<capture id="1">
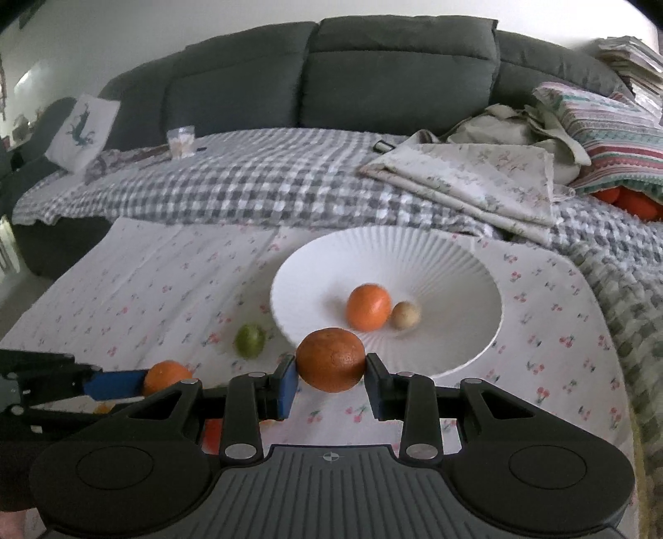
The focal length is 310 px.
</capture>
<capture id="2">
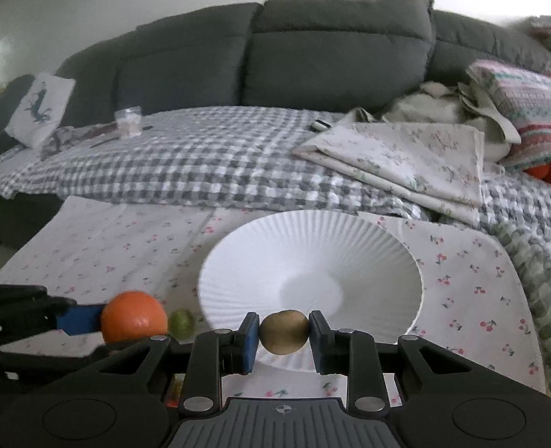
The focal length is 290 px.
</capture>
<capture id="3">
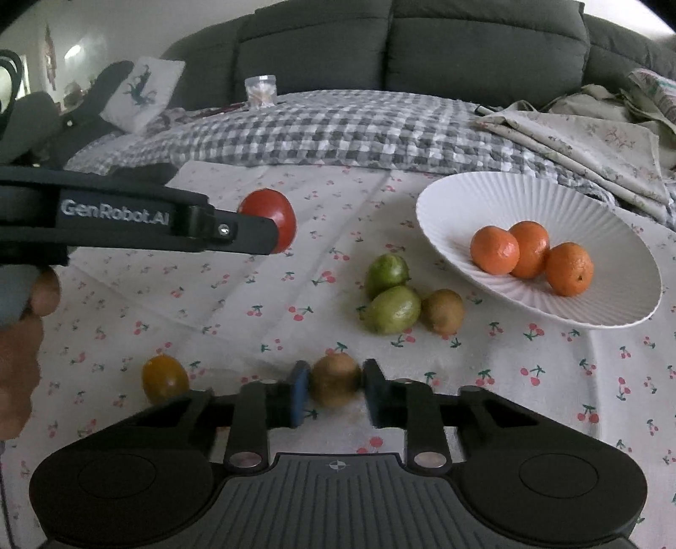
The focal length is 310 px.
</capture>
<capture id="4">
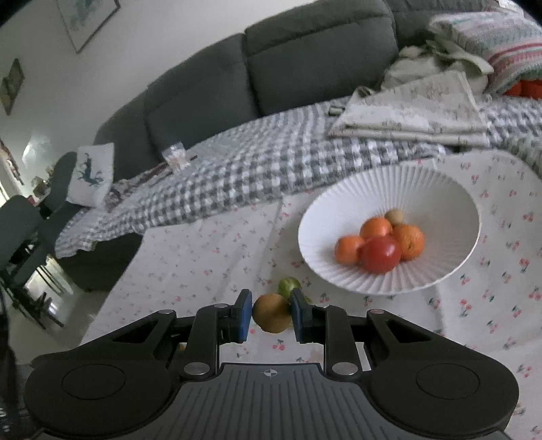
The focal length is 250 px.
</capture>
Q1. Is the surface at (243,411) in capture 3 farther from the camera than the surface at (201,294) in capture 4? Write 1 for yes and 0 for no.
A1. 0

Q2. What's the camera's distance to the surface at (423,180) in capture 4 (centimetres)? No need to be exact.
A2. 29 centimetres

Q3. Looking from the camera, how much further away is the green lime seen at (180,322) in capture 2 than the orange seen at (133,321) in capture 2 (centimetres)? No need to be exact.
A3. 12 centimetres

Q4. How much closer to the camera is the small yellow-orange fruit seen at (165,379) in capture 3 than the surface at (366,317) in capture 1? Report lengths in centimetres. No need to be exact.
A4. 12 centimetres

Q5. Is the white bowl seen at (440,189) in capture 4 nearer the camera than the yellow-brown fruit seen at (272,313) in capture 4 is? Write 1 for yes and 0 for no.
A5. 0

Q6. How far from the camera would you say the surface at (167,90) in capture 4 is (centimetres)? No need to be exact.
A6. 100 centimetres

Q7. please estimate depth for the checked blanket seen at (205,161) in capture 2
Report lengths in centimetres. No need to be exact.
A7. 49 centimetres

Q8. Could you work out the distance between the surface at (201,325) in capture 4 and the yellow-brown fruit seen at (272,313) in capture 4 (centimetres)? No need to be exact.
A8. 5 centimetres

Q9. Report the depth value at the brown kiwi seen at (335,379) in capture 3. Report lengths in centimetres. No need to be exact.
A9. 13 centimetres

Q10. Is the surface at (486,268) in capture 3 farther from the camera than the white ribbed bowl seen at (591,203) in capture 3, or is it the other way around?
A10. The white ribbed bowl seen at (591,203) in capture 3

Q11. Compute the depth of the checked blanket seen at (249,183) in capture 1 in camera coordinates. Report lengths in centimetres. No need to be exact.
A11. 48 centimetres

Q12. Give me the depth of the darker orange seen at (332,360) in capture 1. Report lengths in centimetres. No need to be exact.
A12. 13 centimetres

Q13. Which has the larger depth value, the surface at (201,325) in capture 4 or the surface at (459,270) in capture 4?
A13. The surface at (459,270) in capture 4

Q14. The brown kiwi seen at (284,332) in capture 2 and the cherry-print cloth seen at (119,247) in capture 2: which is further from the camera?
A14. The cherry-print cloth

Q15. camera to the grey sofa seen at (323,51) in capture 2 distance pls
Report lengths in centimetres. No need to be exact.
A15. 77 centimetres

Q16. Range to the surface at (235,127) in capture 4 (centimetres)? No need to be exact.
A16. 94 centimetres

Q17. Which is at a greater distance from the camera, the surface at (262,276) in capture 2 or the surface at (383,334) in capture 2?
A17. The surface at (262,276) in capture 2

